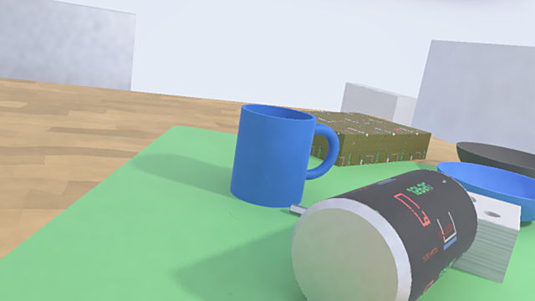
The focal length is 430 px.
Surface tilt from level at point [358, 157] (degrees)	90 degrees
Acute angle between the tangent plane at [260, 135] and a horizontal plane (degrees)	90 degrees
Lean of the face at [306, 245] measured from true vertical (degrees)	0 degrees
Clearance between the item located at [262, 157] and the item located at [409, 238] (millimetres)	76 millimetres
